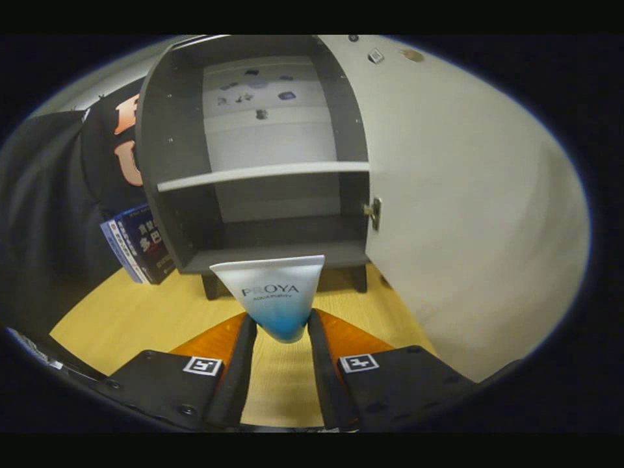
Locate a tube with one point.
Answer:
[271,294]

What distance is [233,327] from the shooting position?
0.12m

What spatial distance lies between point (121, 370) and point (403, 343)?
325mm

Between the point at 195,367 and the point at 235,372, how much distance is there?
17 millimetres

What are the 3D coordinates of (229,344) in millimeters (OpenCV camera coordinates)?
(-41, 61, 94)

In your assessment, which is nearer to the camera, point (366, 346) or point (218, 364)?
point (218, 364)

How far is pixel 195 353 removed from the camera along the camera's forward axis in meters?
0.08

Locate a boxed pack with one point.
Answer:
[139,244]

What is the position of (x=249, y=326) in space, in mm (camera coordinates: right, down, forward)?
(-36, 58, 116)

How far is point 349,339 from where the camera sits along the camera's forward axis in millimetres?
104

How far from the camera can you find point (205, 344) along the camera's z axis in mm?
91

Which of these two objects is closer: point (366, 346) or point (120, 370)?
point (120, 370)

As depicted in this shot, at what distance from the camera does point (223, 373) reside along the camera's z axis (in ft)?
0.22

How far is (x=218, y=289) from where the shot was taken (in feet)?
1.32

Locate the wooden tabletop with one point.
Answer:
(132, 319)

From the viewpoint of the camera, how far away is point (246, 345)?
95mm

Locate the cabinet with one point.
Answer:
(165, 149)

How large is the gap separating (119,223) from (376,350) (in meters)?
0.53

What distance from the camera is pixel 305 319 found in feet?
0.42

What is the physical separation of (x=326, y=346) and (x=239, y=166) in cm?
45.5
